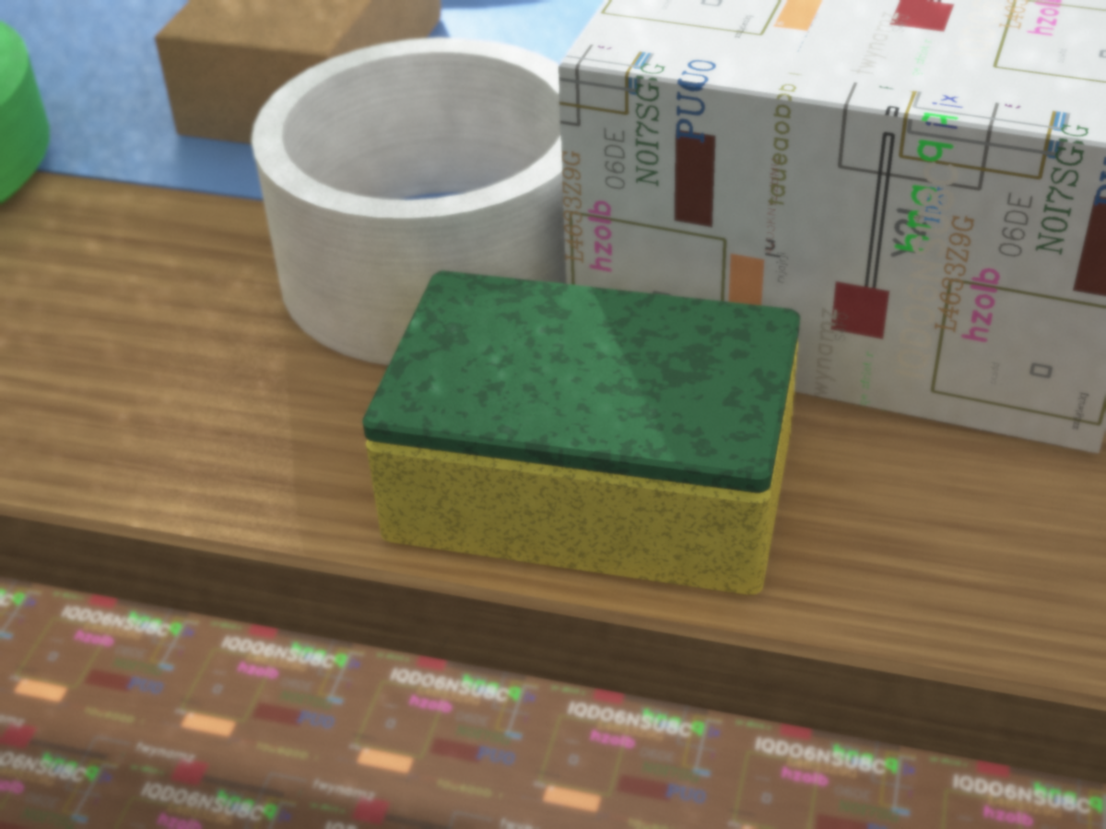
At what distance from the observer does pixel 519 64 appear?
1.417 feet

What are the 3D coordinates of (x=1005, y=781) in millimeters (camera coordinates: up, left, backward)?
(-335, -412, -1398)

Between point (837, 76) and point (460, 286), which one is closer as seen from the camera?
point (837, 76)

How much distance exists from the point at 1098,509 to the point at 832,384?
70 mm

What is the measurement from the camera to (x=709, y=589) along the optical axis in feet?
1.142

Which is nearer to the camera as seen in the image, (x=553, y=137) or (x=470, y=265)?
(x=470, y=265)

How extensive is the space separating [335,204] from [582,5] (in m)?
0.212

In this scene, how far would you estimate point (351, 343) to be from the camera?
41.0 cm

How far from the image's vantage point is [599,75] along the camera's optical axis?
1.162ft

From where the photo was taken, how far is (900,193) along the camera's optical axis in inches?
13.63

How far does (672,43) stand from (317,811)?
1.161 m

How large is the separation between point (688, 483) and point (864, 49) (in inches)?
4.43

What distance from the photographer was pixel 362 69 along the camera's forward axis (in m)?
0.437

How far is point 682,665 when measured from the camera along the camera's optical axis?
348 mm

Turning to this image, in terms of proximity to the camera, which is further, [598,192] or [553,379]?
[598,192]

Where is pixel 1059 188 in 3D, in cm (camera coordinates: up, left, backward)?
(4.9, -10.9, -33.2)

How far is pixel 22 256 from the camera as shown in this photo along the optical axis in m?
0.457
